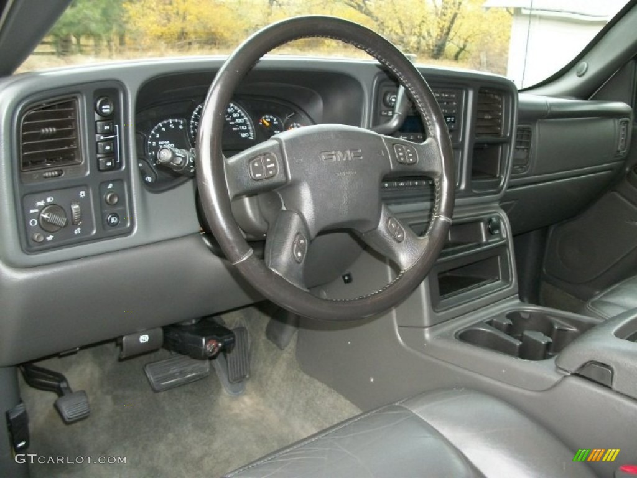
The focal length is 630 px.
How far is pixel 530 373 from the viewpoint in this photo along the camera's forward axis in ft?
5.32

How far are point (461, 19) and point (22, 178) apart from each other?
1664 millimetres

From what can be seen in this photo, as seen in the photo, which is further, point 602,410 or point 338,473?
point 602,410

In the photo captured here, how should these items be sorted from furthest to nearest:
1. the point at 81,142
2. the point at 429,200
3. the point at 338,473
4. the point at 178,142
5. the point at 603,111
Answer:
the point at 603,111, the point at 429,200, the point at 178,142, the point at 81,142, the point at 338,473

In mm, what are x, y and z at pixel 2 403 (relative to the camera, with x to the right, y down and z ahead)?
(-865, 449, 1737)

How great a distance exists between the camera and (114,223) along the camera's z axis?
60.0 inches

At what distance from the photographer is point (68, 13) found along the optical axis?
1338 millimetres

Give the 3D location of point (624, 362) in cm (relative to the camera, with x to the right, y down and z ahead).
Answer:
(68, 28, 142)

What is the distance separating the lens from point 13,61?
4.49 ft

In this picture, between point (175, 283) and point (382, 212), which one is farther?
point (175, 283)

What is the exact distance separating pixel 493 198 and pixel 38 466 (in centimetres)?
179

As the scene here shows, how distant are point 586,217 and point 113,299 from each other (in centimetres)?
246

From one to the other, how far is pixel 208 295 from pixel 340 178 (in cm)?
68

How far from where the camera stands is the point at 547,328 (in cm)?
204

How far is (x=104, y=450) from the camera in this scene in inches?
85.7

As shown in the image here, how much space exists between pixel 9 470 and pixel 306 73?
1400 millimetres

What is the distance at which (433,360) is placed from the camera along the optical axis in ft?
6.14

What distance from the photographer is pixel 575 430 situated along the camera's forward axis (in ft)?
4.91

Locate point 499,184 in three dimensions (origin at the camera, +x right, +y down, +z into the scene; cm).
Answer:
(65, -20, 227)

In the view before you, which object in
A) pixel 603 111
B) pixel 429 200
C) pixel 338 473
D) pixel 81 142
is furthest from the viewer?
pixel 603 111

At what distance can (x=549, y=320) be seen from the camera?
2039 millimetres

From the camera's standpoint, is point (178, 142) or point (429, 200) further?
point (429, 200)

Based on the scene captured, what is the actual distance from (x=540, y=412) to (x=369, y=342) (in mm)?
643
